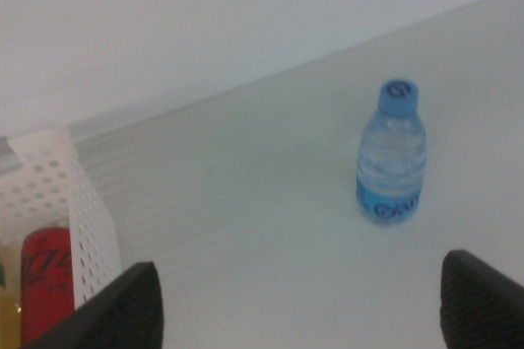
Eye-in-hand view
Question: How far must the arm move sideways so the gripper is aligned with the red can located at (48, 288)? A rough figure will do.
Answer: 22 centimeters to the left.

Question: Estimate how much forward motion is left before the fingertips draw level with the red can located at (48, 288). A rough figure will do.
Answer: Around 25 centimeters.

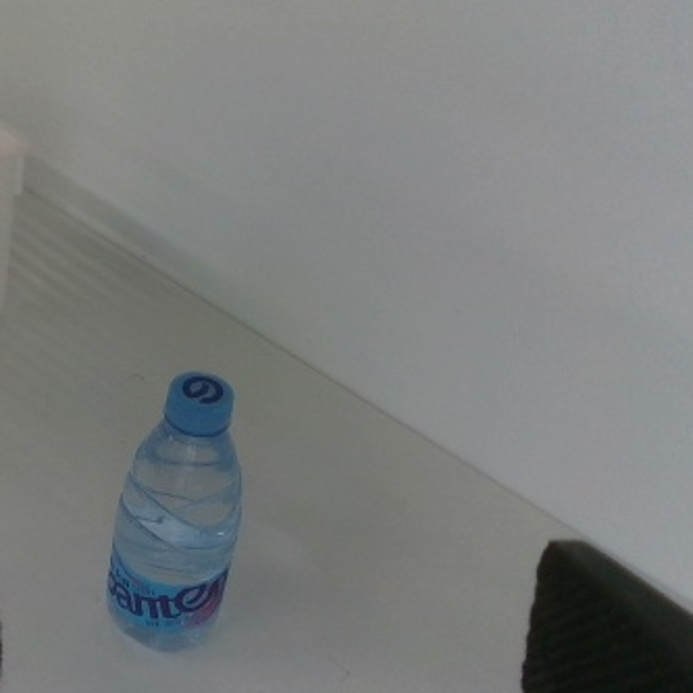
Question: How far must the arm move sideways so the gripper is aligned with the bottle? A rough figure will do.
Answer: 3 centimeters to the left.

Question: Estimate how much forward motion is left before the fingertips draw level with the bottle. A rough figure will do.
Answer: Around 29 centimeters.

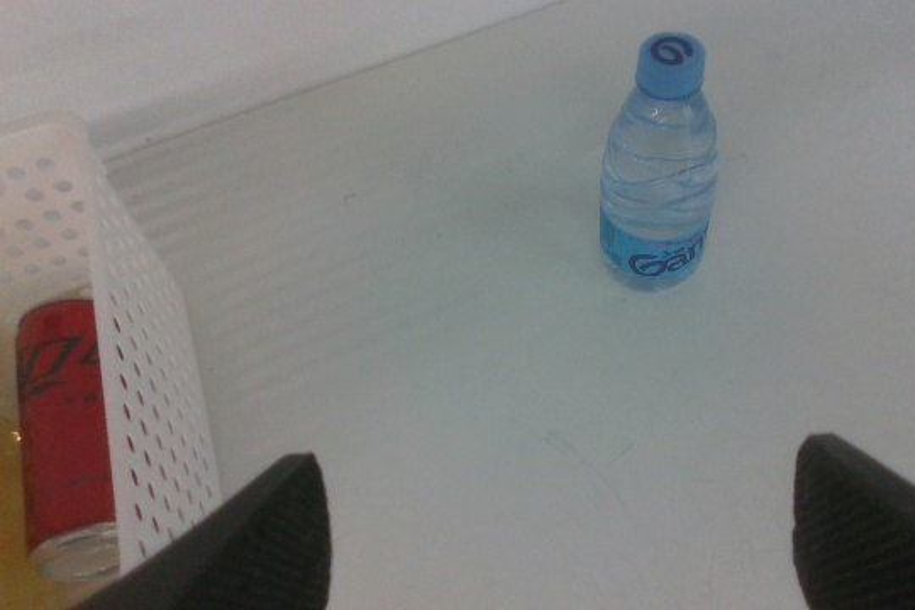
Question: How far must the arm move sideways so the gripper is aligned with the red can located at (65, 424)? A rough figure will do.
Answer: 24 centimeters to the left.

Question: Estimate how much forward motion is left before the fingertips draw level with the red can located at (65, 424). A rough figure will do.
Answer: Around 23 centimeters.

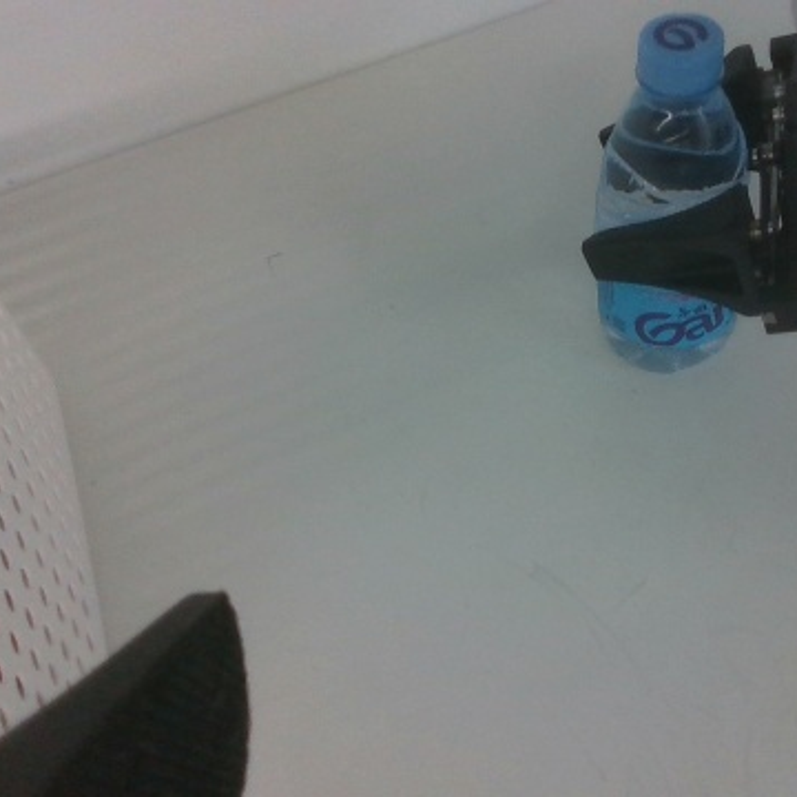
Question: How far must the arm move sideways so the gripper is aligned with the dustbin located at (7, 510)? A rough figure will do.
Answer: 17 centimeters to the left.

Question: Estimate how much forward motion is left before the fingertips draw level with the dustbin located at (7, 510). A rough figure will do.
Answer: Around 20 centimeters.

